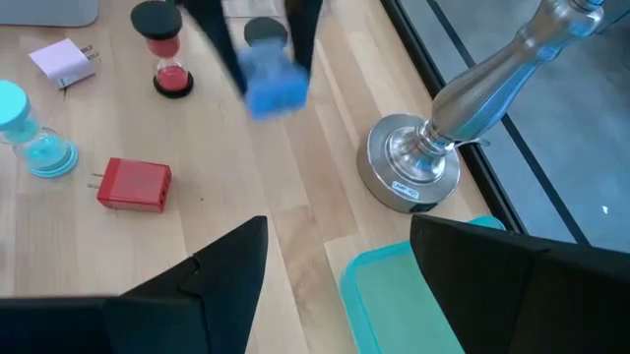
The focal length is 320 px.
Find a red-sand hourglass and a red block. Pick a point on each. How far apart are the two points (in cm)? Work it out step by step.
Red-sand hourglass: at (156, 16), depth ≈ 31.1 cm
Red block: at (136, 180), depth ≈ 31.5 cm
Difference in the image plane ≈ 16.3 cm
Depth difference = 31.5 - 31.1 = 0.4 cm
Total distance = √(difference in the image plane² + depth difference²) = √(16.3² + 0.4²) = 16.3 cm
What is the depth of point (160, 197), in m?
0.32
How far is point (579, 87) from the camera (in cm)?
210.3
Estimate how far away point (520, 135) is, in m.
1.79
